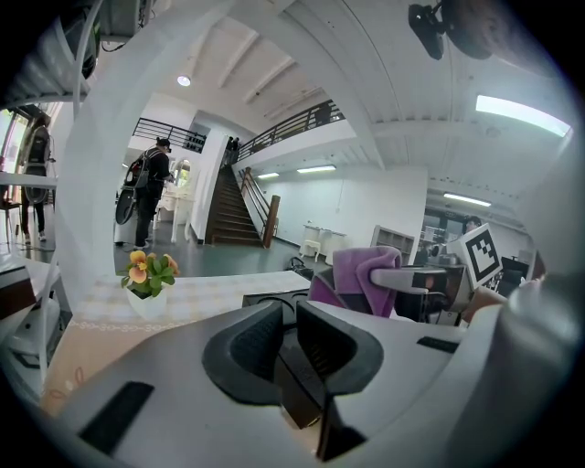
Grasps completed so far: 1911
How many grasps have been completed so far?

1911 grasps

Depth check: is the surface at (170,186) in front of the surface at (345,186) from the camera's point of view?

yes

Camera distance of the box at (274,297)?

309 mm

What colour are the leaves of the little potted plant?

Green

which is deeper the purple cloth at (361,274) or the surface at (237,331)

the purple cloth at (361,274)

how much deeper in the frame is the surface at (303,283) than the surface at (408,303)

449 mm

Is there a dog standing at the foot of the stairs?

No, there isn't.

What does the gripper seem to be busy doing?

Apparently gripping a small dark item

